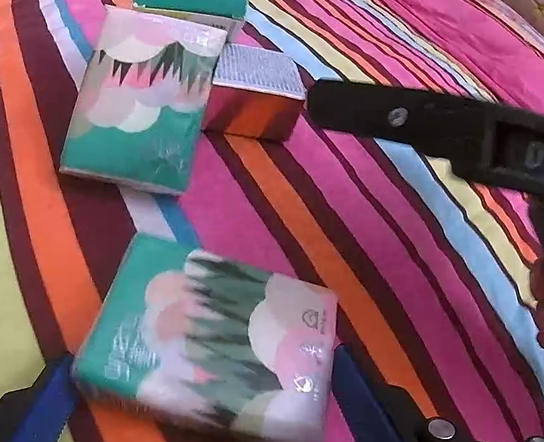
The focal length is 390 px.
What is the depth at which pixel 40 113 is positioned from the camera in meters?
0.157

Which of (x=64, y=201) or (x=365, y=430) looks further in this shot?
(x=64, y=201)

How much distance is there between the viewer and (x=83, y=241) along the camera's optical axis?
127 mm

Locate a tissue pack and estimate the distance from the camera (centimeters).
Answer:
(210, 345), 10.0 centimeters

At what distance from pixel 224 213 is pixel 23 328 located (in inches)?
3.51

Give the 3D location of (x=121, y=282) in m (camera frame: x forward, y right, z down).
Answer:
(0.106, -0.044, 0.018)

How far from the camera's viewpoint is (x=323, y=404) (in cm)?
10.0

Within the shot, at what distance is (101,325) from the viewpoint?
0.096m

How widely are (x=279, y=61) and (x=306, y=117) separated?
41 millimetres

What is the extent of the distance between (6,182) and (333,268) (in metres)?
0.140

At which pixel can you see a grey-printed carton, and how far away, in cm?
[257, 101], 17.3 cm

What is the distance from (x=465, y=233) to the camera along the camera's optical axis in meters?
0.214

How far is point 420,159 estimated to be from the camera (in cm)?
24.3

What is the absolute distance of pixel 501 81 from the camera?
1.464 feet

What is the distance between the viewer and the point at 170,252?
117mm

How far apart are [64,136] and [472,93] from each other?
1.411 ft

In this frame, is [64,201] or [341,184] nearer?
[64,201]

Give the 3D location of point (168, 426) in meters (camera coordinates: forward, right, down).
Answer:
(0.099, -0.029, 0.060)
